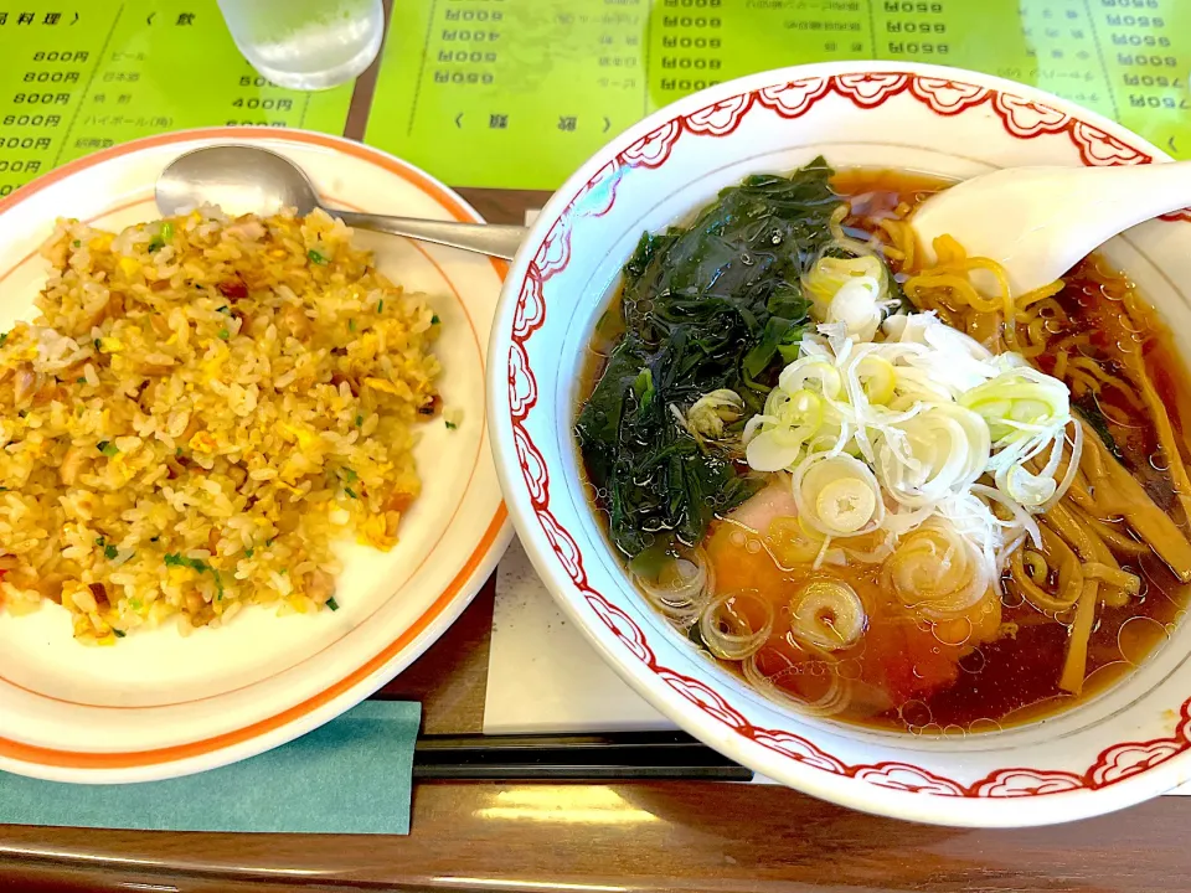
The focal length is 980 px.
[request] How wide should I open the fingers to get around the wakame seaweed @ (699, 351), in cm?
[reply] It measures about 4.9 centimeters.
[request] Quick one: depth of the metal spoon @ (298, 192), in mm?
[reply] About 364 millimeters.
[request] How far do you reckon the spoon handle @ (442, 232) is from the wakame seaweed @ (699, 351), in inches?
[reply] Looks like 4.1 inches.
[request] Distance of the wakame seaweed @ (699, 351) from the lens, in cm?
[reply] About 29.9 centimeters.
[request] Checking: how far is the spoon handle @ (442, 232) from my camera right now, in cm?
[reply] Looks like 33.9 centimeters.
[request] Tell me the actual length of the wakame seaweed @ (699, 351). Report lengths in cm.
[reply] About 13.2 centimeters, I think.
